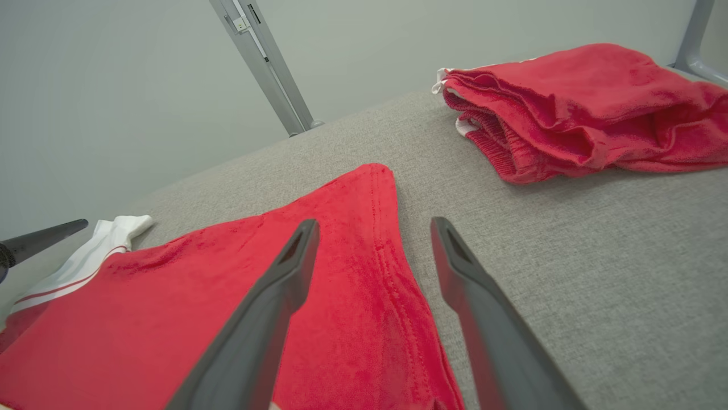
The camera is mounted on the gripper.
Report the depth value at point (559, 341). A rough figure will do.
I'd estimate 5 inches.
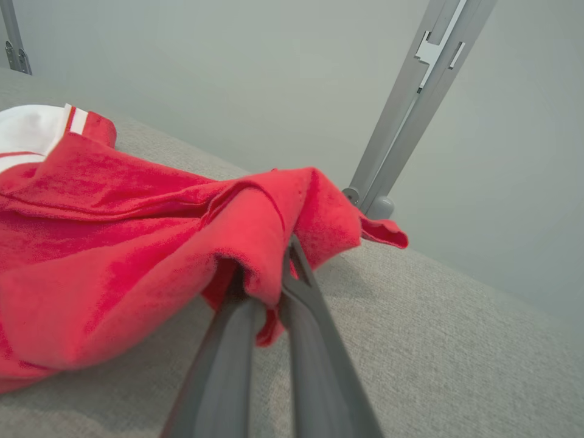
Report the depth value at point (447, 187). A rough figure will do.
I'd estimate 19 inches.
